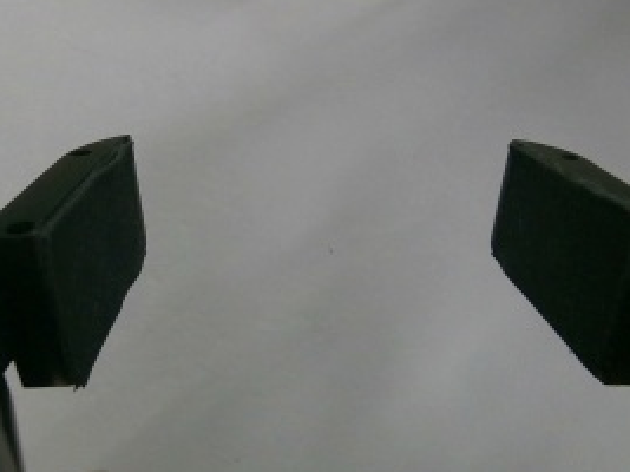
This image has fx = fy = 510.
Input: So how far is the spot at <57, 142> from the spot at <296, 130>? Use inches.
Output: Approximately 3.6 in.
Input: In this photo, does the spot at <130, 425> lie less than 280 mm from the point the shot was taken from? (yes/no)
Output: yes
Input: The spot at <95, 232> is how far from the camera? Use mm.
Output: Close to 87 mm.
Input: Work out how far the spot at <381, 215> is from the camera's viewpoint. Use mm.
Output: 185 mm from the camera.
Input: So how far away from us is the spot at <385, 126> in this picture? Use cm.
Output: Depth: 20.2 cm.
